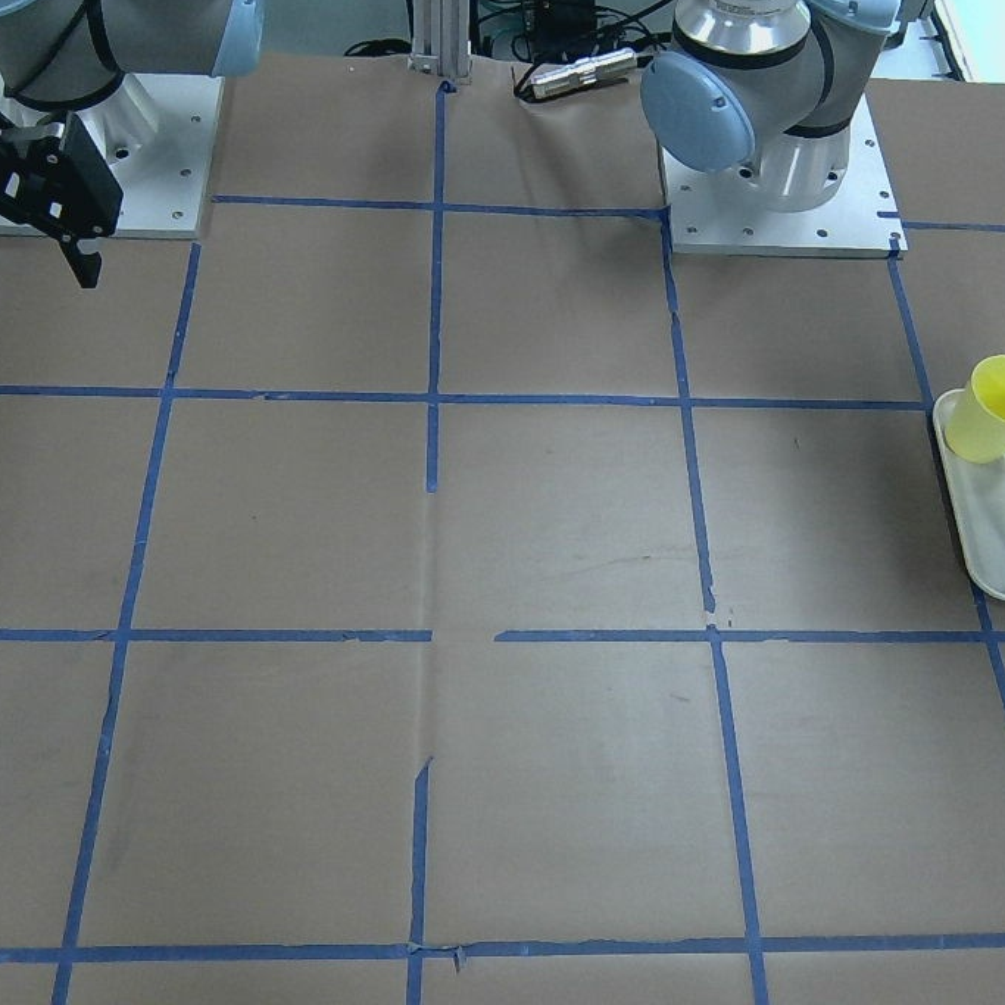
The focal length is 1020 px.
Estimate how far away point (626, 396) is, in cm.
98.4
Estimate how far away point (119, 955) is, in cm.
72.1
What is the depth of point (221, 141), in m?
1.118
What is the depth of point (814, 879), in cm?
77.1
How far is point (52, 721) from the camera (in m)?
0.802
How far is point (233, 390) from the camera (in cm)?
96.4
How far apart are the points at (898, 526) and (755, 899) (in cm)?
35.9
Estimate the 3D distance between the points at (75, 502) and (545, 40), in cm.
169.9
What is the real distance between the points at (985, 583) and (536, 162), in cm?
63.0
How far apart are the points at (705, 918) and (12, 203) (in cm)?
64.8
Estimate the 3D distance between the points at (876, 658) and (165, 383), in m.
0.687
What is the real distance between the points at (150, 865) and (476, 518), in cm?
37.6
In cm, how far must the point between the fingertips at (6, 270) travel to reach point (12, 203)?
8.1
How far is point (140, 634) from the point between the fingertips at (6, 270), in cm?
36.8
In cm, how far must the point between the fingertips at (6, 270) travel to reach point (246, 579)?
36.8
